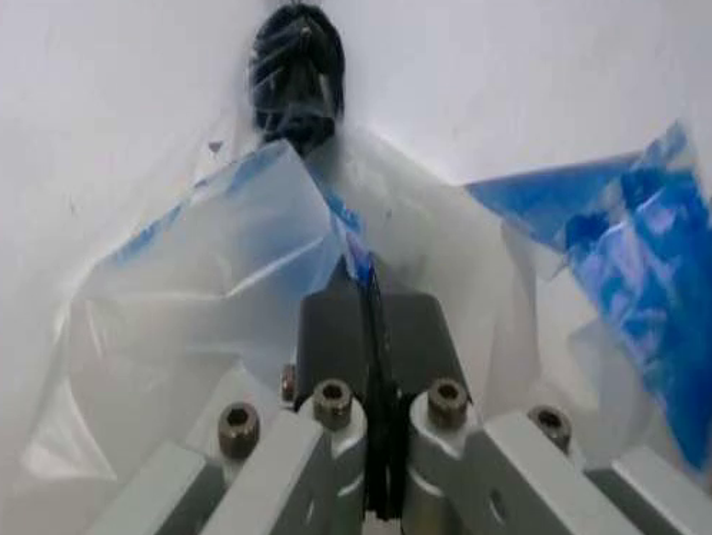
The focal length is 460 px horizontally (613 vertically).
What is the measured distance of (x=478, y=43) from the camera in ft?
1.030

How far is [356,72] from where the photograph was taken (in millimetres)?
280

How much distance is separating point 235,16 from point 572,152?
297mm

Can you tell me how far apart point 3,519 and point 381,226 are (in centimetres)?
28.7

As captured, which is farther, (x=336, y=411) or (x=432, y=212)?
(x=432, y=212)

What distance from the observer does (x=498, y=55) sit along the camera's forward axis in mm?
326

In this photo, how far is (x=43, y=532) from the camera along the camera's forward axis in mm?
299

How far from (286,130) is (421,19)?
10.1 centimetres

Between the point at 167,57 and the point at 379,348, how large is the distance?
7.11 inches

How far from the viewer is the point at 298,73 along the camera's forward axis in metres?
0.241

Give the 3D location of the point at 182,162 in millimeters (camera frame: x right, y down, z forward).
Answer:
(-95, -43, 249)

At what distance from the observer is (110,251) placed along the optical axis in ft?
0.814

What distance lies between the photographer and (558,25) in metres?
0.341

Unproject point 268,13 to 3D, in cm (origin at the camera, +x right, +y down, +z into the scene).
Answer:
(-4.6, -9.9, 24.1)

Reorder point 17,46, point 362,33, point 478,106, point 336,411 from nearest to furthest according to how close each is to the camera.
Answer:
point 336,411
point 17,46
point 362,33
point 478,106

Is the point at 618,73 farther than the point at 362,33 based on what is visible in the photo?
Yes

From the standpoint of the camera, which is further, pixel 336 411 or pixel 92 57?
pixel 92 57

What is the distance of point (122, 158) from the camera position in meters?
0.233

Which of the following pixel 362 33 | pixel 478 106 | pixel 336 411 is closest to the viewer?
pixel 336 411

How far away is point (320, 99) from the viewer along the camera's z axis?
24.6 centimetres

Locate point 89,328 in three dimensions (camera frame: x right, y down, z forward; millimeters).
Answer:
(-150, 26, 249)

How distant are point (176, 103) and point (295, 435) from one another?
200 millimetres
